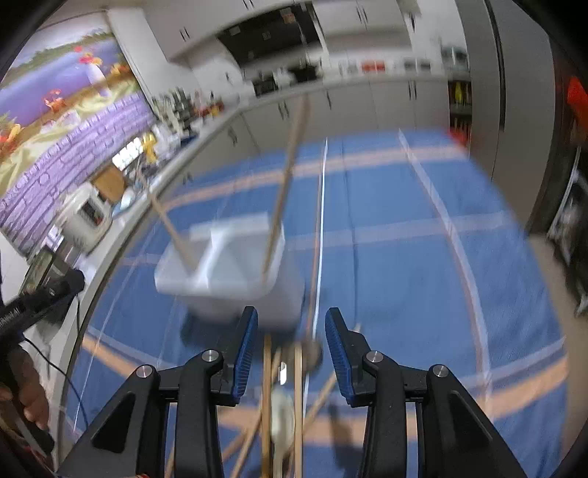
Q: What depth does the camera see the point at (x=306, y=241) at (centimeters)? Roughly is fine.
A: 31
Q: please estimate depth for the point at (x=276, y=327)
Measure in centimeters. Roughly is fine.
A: 24
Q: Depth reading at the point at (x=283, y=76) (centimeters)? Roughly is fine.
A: 181
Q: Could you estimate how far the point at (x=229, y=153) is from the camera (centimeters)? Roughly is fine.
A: 159
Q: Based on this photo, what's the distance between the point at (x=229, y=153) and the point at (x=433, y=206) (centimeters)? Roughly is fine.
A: 164
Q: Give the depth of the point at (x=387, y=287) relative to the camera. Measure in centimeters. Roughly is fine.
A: 23
